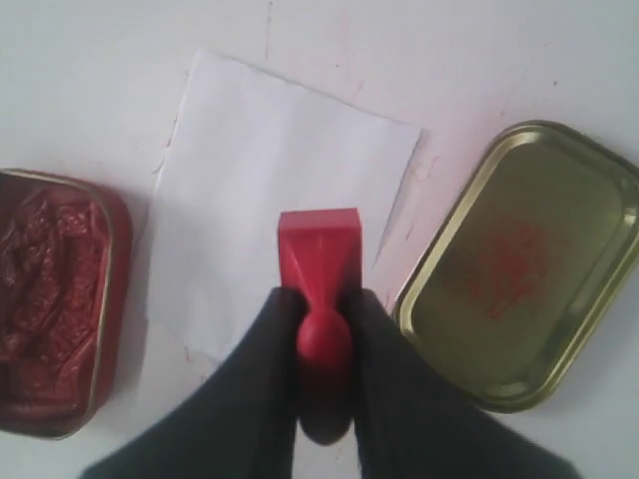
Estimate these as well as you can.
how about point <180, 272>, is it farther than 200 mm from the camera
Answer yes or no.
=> Yes.
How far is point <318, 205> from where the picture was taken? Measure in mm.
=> 248
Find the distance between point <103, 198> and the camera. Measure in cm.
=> 24.6
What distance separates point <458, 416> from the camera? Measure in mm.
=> 68
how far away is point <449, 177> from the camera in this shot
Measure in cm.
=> 24.2
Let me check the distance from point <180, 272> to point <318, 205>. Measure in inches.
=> 3.1
